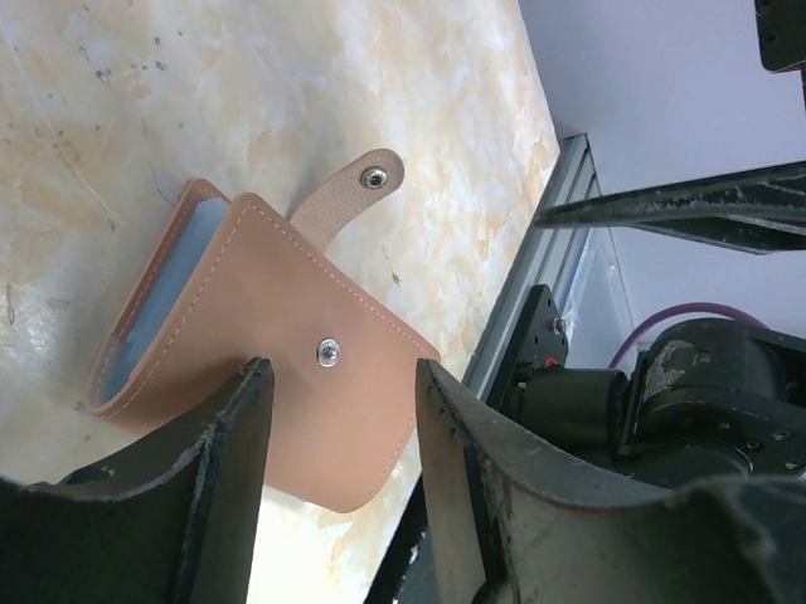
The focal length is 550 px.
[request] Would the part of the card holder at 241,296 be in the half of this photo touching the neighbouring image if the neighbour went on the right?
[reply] no
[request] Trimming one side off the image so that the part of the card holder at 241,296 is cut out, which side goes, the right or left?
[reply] left
